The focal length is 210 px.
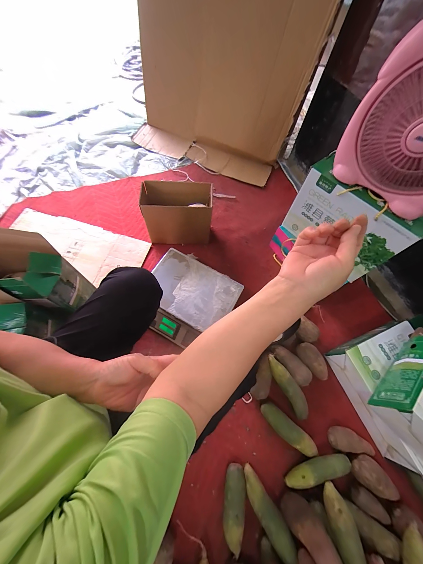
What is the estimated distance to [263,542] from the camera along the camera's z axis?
0.557 meters

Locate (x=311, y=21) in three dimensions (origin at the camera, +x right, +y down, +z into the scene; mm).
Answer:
(348, -904, 716)

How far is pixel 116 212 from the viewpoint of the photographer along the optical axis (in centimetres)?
104.5

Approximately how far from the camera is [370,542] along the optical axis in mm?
548

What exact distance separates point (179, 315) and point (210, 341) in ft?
1.584

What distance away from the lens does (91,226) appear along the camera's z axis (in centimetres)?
98.7

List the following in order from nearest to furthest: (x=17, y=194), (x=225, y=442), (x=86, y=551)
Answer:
1. (x=86, y=551)
2. (x=225, y=442)
3. (x=17, y=194)

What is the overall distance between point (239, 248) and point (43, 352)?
2.784ft

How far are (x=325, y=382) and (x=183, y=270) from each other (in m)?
0.681

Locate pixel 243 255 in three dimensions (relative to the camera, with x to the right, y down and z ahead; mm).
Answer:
(155, -129, 1008)

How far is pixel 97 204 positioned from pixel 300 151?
1117 mm

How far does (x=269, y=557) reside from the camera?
52.9 centimetres

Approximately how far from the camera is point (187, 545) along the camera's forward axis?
1.817 ft

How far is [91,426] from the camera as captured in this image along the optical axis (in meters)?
0.250

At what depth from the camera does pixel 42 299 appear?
570 millimetres

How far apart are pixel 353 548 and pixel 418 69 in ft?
3.622

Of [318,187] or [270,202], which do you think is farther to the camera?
[270,202]

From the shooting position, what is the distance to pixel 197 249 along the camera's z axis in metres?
1.006

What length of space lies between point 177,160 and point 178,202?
549 mm

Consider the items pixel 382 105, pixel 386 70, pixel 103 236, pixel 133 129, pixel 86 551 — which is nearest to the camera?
pixel 86 551

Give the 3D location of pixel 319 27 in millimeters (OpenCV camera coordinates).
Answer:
(378, -889, 721)

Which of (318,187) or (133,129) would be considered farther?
(133,129)

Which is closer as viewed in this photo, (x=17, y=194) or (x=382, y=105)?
(x=382, y=105)
